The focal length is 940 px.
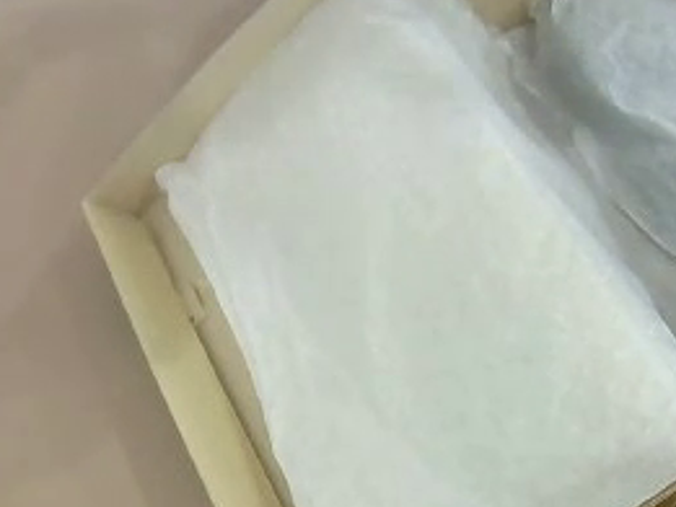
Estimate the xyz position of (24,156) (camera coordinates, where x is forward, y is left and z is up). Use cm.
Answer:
(69.2, 23.6, 7.9)

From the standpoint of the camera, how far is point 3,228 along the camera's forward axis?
26.01 inches

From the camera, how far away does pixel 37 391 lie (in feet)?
1.90

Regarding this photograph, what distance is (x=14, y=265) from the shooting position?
0.64 m

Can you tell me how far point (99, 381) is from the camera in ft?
1.87

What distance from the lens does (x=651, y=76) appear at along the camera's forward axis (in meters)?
0.50

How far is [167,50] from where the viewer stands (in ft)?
2.32

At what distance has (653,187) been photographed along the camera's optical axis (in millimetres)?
497

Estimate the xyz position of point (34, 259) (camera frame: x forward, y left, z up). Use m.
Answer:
(0.636, 0.210, 0.000)

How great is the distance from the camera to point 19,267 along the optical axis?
0.64m

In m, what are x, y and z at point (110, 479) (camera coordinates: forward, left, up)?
(0.533, 0.135, -0.130)

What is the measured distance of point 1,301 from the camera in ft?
2.05
